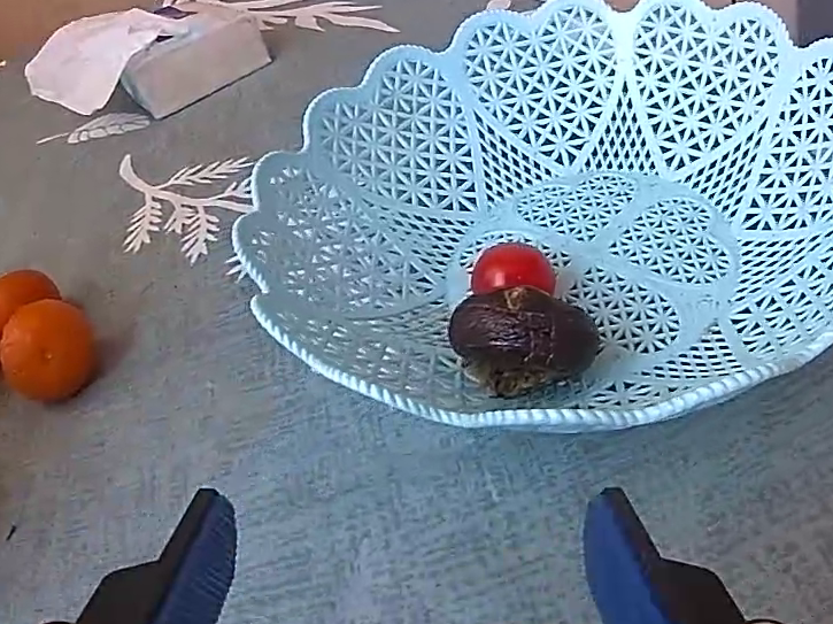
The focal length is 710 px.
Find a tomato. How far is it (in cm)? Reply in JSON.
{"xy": [513, 269], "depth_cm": 21.3}
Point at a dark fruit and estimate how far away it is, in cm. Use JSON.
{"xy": [522, 338], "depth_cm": 18.2}
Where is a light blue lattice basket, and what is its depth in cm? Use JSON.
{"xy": [642, 91], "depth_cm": 26.9}
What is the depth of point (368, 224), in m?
0.264
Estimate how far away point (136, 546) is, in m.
0.198
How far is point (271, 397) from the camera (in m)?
0.235
